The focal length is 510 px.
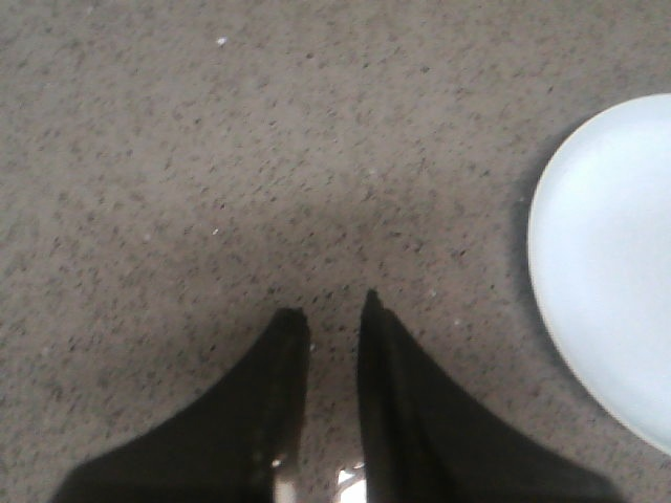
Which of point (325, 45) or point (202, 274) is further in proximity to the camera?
point (325, 45)

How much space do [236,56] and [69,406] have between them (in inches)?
7.49

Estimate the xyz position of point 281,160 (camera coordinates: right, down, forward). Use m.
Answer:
(-0.028, -0.035, 0.264)

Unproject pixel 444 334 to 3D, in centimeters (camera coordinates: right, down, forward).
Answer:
(5.1, 5.0, 24.2)

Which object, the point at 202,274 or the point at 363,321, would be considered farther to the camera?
the point at 202,274

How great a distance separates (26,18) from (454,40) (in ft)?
0.772

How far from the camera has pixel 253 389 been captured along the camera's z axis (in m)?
0.078

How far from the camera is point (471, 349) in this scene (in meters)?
0.241

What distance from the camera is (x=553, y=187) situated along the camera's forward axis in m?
0.252

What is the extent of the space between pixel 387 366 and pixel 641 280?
213 millimetres

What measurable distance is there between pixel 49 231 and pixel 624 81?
0.309 meters

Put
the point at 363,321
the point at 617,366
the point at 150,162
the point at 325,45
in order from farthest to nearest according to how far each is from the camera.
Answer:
the point at 325,45, the point at 150,162, the point at 617,366, the point at 363,321

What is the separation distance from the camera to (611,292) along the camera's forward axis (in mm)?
250

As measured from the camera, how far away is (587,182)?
262 mm

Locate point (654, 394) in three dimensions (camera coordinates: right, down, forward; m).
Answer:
(0.145, 0.076, 0.236)

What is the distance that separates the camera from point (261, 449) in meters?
0.064

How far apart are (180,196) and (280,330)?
6.75 inches

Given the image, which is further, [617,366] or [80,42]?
[80,42]

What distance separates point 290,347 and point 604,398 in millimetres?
185

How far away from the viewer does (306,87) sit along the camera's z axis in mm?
277

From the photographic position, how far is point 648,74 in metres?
0.287

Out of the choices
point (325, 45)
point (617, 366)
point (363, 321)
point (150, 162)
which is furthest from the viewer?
point (325, 45)

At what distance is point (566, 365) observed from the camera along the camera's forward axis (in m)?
0.241
